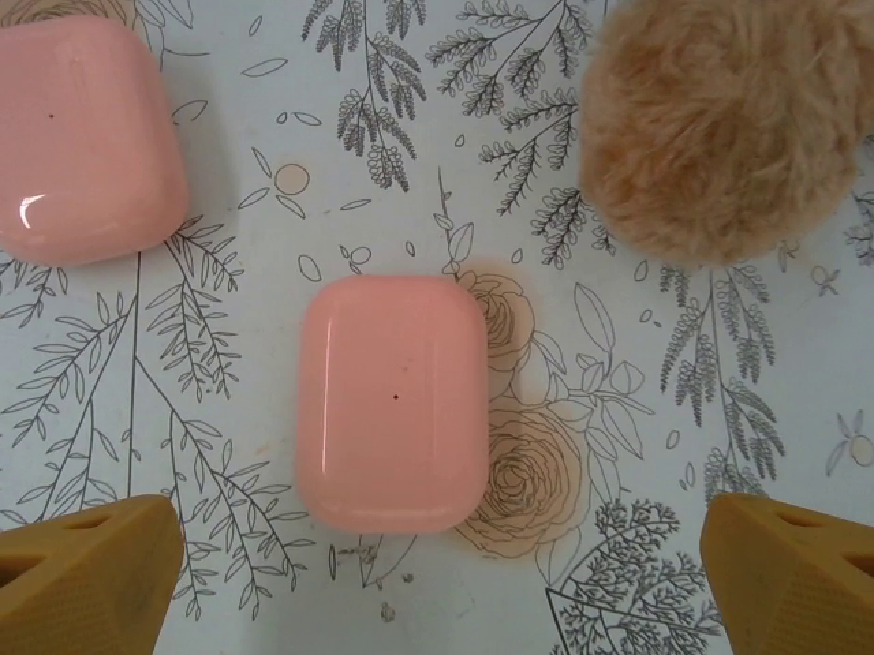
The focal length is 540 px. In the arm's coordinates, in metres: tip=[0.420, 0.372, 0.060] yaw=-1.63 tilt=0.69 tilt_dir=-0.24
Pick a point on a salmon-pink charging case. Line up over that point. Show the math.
Salmon-pink charging case: pixel (392, 388)
Where the gripper would land: (425, 507)
Gap right in the picture ≈ -0.009 m
Gap up in the picture ≈ 0.026 m
Picture right, in the arm's axes = (cos(yaw), sin(yaw)) = (cos(-1.63), sin(-1.63)) = (-0.059, -0.998)
Picture up, in the arm's axes = (-sin(yaw), cos(yaw)) = (0.998, -0.059)
Move = gap right × picture right + gap up × picture up = -0.009 × (-0.059, -0.998) + 0.026 × (0.998, -0.059) = (0.026, 0.007) m
Goal = tip + move = (0.420, 0.372) + (0.026, 0.007) = (0.446, 0.379) m
Distance to move = √(0.026² + 0.007²) = 0.027 m
Lined up before moving (within 0.02 m)? 0.027 ≥ 0.02, so no
